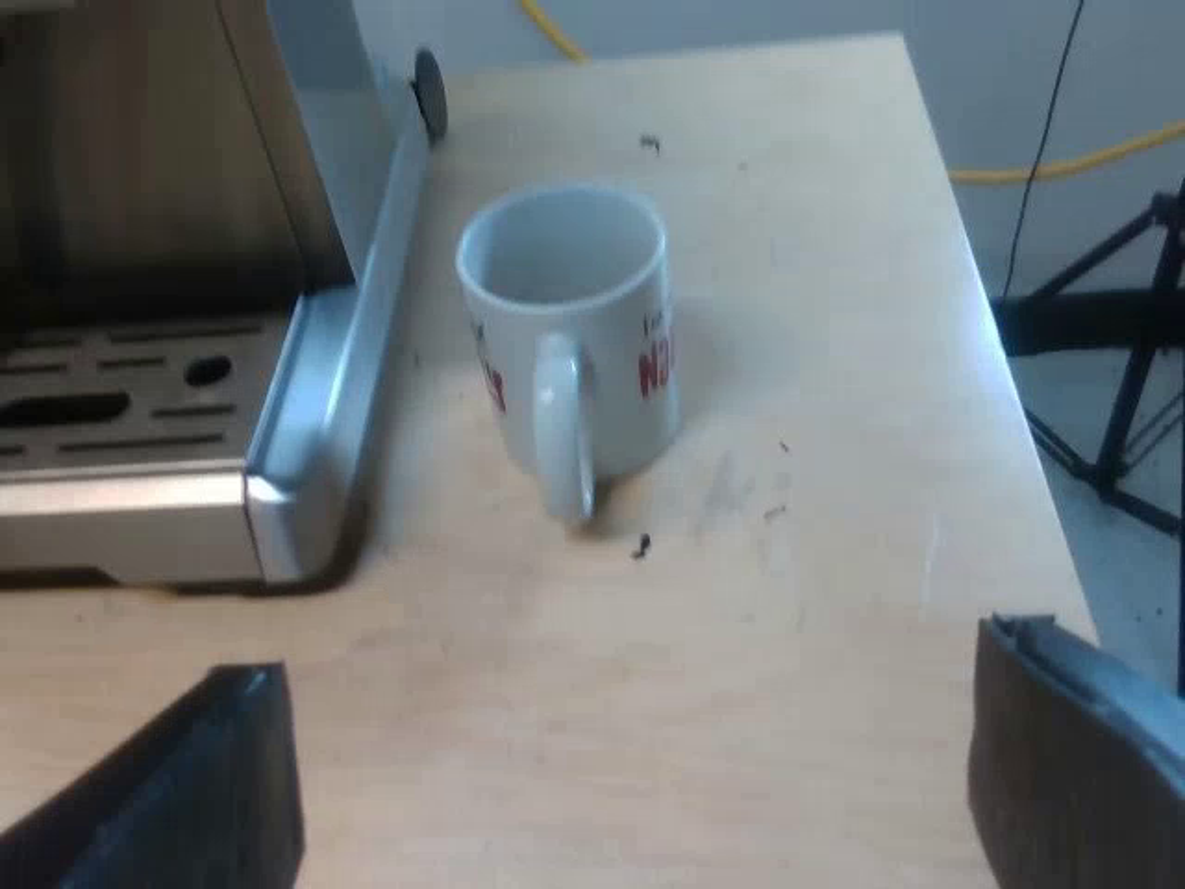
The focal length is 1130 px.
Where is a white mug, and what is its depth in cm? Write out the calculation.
Position in the image: (561, 267)
Opposite edges: (546, 189), (616, 475)
Size in the image = sqrt((616 - 546)^2 + (475 - 189)^2) = 294 px
Actual size: about 12.1 cm
Distance from the camera = focal length * actual size / size in the image = 1130 * 12.1 / 294 = 46.5 cm
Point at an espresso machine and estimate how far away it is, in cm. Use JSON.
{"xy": [215, 165], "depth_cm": 46.1}
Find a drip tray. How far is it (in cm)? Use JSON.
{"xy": [134, 397], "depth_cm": 45.6}
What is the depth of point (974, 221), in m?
1.23
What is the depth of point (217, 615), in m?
0.45
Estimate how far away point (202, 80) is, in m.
0.44
